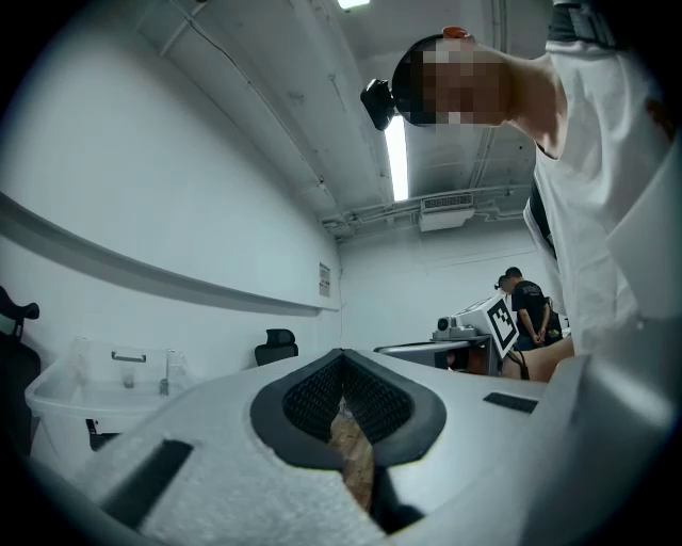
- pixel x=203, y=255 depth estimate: 0.93 meters
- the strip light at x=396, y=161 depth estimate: 1.34 meters
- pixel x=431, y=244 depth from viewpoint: 2.45 meters
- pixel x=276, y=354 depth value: 1.35 meters
